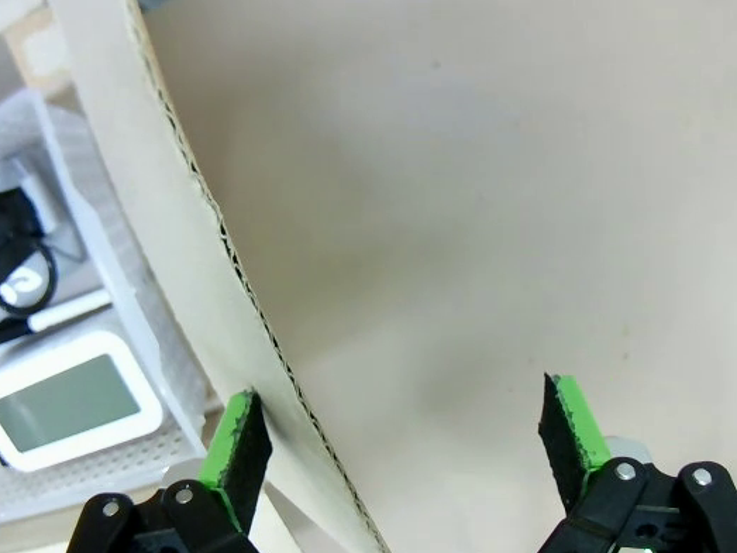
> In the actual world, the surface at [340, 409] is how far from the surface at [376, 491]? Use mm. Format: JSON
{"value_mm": 80}
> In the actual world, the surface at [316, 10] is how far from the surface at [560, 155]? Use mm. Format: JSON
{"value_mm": 177}
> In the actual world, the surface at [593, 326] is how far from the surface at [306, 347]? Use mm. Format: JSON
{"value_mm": 205}
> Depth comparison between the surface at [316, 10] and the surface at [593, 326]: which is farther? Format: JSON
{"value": "surface at [593, 326]"}
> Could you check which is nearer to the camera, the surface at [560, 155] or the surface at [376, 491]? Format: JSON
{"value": "surface at [560, 155]"}
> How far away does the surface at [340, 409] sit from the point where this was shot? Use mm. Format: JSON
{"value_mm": 344}
